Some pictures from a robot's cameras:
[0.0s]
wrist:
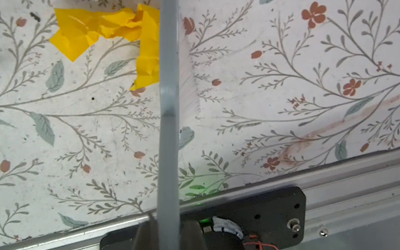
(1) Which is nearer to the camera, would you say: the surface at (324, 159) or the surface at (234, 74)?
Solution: The surface at (234, 74).
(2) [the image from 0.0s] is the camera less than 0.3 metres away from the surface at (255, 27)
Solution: Yes.
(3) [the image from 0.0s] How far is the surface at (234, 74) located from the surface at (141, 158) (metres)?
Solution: 0.100 metres.
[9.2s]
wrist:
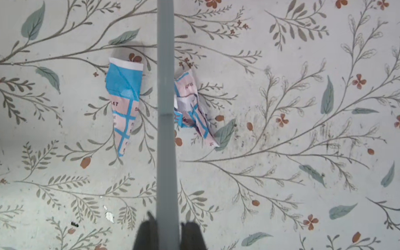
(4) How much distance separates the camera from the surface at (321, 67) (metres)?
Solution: 0.293 metres.
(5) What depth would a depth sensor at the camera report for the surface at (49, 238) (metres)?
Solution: 0.270 metres.
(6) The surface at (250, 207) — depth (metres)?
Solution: 0.307 metres.
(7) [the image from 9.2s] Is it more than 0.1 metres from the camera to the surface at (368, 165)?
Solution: Yes.
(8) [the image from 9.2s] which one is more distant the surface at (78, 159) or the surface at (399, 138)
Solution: The surface at (399, 138).
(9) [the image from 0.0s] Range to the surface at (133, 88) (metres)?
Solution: 0.212 metres.
